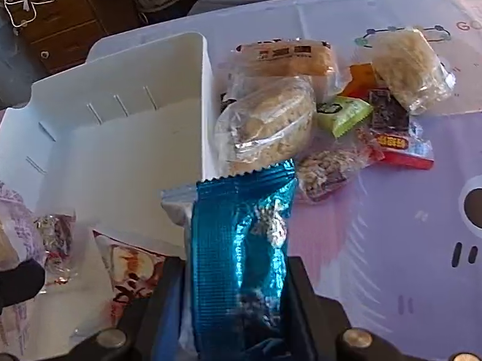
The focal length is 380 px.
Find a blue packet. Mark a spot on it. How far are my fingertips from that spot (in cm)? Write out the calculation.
Where the fingertips would meet: pixel (235, 272), depth ~ 12.9 cm
Blue packet: pixel (238, 227), depth ~ 11.4 cm
Forward = object depth - fingertip depth = 11.4 - 12.9 = -1.5 cm
Right of the fingertips ~ 0.1 cm
Down from the fingertips ~ -1.9 cm
Straight-line distance = sqrt(forward**2 + right**2 + down**2) = sqrt((-1.5)**2 + 0.1**2 + (-1.9)**2) = 2.4 cm
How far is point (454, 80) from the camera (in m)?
0.303
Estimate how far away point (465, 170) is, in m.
0.295
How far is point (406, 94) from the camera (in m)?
0.313
